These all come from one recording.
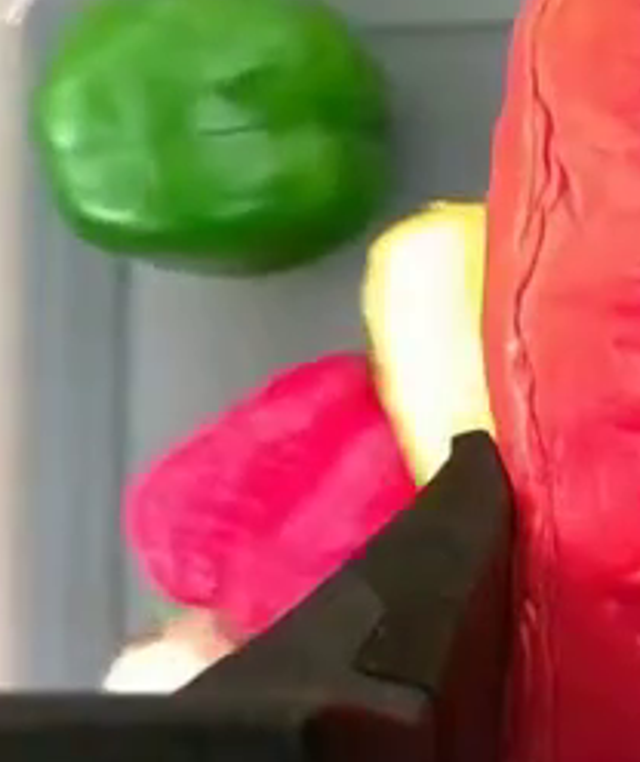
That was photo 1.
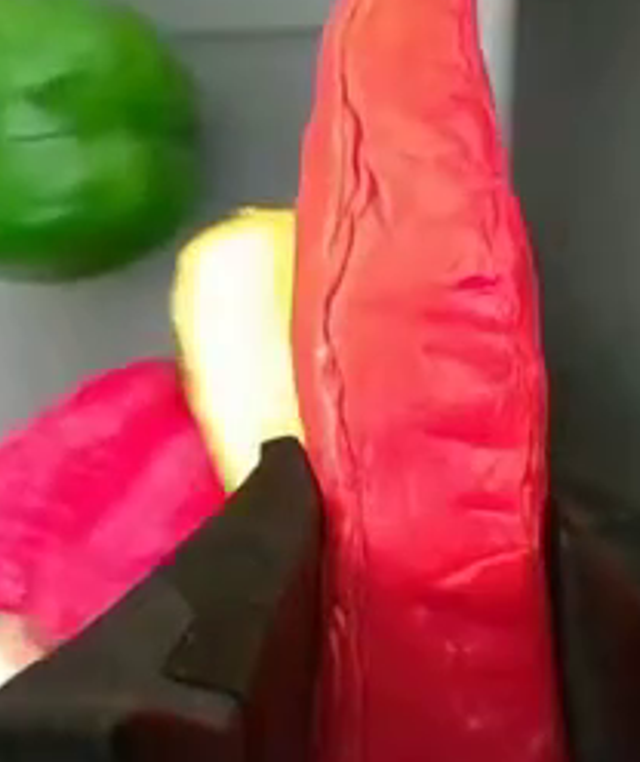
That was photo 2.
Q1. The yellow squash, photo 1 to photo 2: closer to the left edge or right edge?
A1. left edge

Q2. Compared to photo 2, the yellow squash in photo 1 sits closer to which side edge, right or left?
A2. right

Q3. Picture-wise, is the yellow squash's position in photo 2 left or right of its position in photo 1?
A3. left

